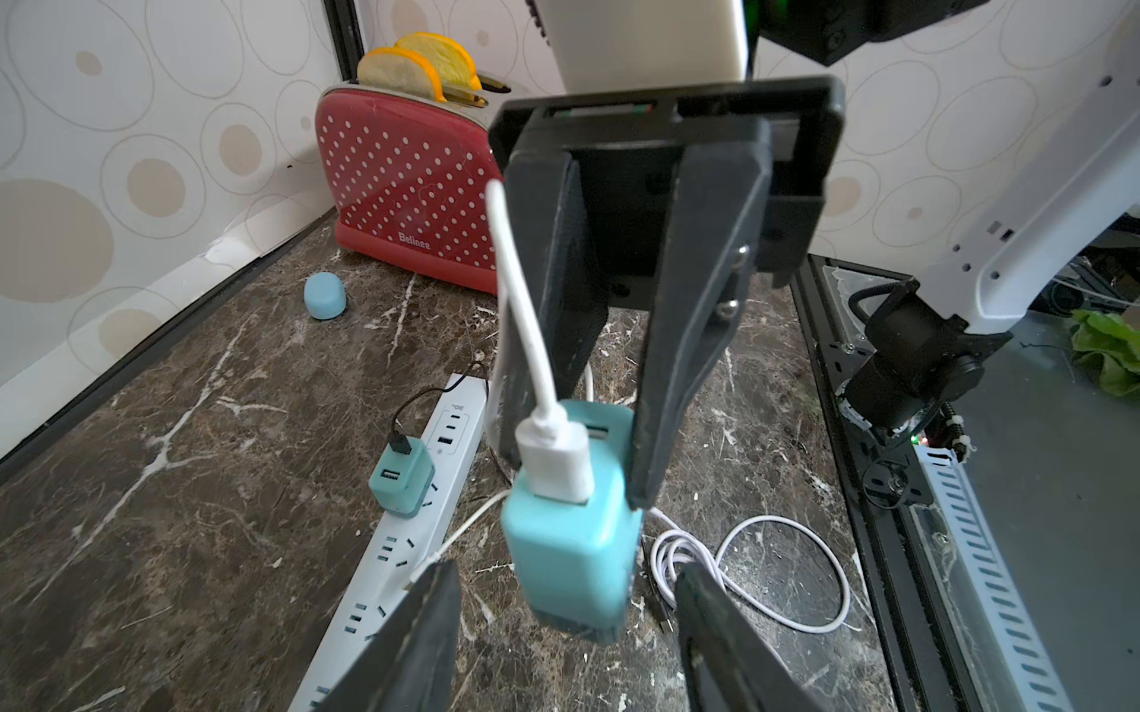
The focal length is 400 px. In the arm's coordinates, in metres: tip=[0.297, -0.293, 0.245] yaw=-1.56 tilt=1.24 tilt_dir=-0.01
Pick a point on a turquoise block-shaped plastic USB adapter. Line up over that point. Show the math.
Turquoise block-shaped plastic USB adapter: pixel (572, 544)
Going straight down, the gripper lands at: (565, 580)
Gap right in the picture: about 0.000 m
Gap up in the picture: about -0.001 m
Picture right, in the arm's axes = (cos(yaw), sin(yaw)) = (cos(-1.56), sin(-1.56)) = (0.011, -1.000)
Picture up, in the arm's axes = (-sin(yaw), cos(yaw)) = (1.000, 0.011)
Move = gap right * picture right + gap up * picture up = 0.000 * (0.011, -1.000) + (-0.001) * (1.000, 0.011) = (-0.001, 0.000) m
Goal = tip + move = (0.297, -0.293) + (-0.001, 0.000) = (0.296, -0.293) m
Distance to move = sqrt((-0.001)^2 + 0.000^2) = 0.001 m
Already lined up (within 0.02 m)? 0.001 < 0.02, so yes
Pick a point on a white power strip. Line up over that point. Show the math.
White power strip: pixel (405, 540)
Going straight down, the gripper lands at: (565, 580)
Gap right in the picture: about -0.105 m
Gap up in the picture: about 0.083 m
Picture right, in the arm's axes = (cos(yaw), sin(yaw)) = (cos(-1.56), sin(-1.56)) = (0.011, -1.000)
Picture up, in the arm's axes = (-sin(yaw), cos(yaw)) = (1.000, 0.011)
Move = gap right * picture right + gap up * picture up = -0.105 * (0.011, -1.000) + 0.083 * (1.000, 0.011) = (0.082, 0.106) m
Goal = tip + move = (0.297, -0.293) + (0.082, 0.106) = (0.379, -0.187) m
Distance to move = sqrt(0.082^2 + 0.106^2) = 0.134 m
Already lined up (within 0.02 m)? 0.134 >= 0.02, so no
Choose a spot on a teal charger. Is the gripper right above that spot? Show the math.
Teal charger: pixel (401, 476)
Going straight down, the gripper lands at: (565, 580)
Gap right in the picture: about -0.104 m
Gap up in the picture: about 0.106 m
Picture right, in the arm's axes = (cos(yaw), sin(yaw)) = (cos(-1.56), sin(-1.56)) = (0.011, -1.000)
Picture up, in the arm's axes = (-sin(yaw), cos(yaw)) = (1.000, 0.011)
Move = gap right * picture right + gap up * picture up = -0.104 * (0.011, -1.000) + 0.106 * (1.000, 0.011) = (0.105, 0.105) m
Goal = tip + move = (0.297, -0.293) + (0.105, 0.105) = (0.402, -0.188) m
Distance to move = sqrt(0.105^2 + 0.105^2) = 0.148 m
Lined up (within 0.02 m)? 0.148 >= 0.02, so no
